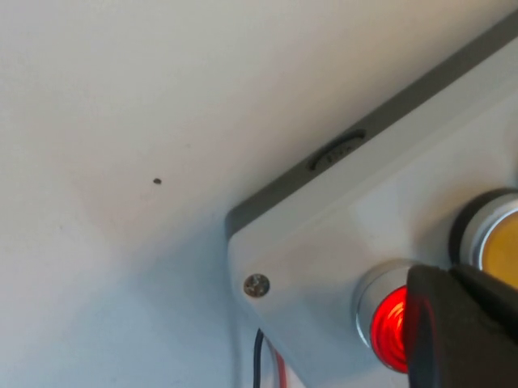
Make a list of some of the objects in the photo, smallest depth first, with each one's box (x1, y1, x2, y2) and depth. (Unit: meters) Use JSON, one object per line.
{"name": "yellow push button", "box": [482, 213, 518, 289], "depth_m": 0.121}
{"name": "red illuminated button", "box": [353, 260, 414, 373], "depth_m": 0.122}

